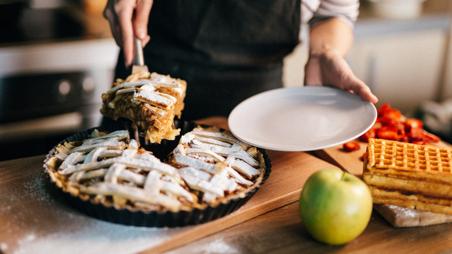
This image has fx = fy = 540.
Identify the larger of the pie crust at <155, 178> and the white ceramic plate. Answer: the pie crust
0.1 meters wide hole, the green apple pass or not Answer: yes
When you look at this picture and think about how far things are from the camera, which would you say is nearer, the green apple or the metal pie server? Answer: the green apple
